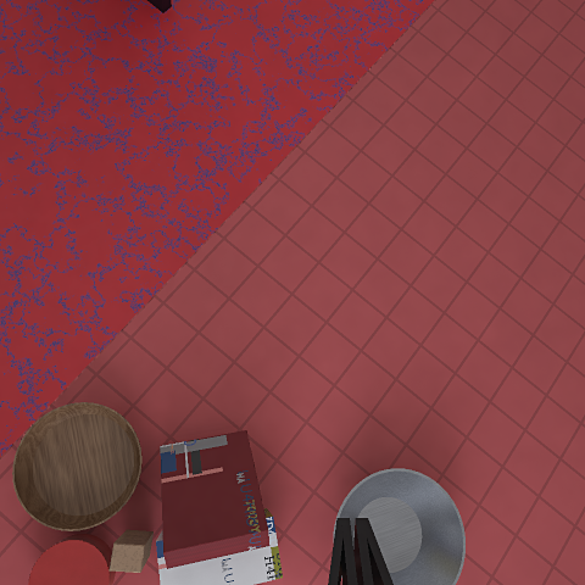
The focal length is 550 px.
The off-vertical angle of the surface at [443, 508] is 36°.
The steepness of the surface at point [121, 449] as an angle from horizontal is 0°.
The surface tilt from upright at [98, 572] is 90°.
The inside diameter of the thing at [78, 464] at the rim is 4.1 inches.
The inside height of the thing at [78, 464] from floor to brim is 0.9 inches.
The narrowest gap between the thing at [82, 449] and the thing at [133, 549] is 0.7 inches.
